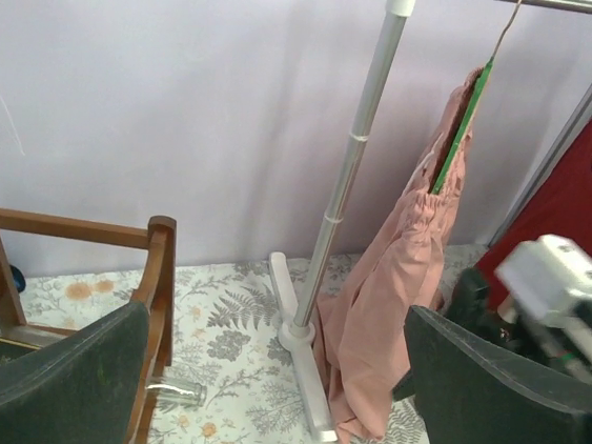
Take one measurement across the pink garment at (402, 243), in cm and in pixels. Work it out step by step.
True size: about 50.0 cm
Endpoints: (332, 414), (474, 71)
Size in the image = sqrt((474 - 332)^2 + (414 - 71)^2) = 371 px
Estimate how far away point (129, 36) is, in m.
0.545
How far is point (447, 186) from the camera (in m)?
0.444
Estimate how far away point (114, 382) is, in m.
0.119
